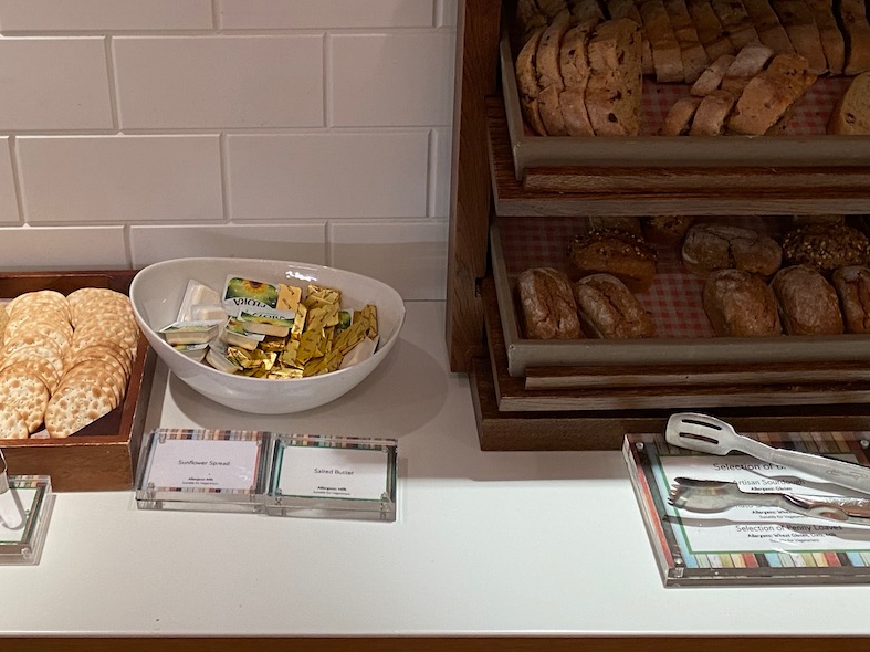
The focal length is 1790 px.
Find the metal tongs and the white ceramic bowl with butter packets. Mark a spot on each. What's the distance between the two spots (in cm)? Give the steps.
Metal tongs: at (839, 474), depth ≈ 125.4 cm
White ceramic bowl with butter packets: at (241, 388), depth ≈ 133.2 cm
Difference in the image plane ≈ 42.6 cm
Depth difference = 133.2 - 125.4 = 7.8 cm
Straight-line distance = √(difference in the image plane² + depth difference²) = √(42.6² + 7.8²) = 43.3 cm
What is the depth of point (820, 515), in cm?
125.6
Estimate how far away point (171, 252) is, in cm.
148.0
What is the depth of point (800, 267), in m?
1.34
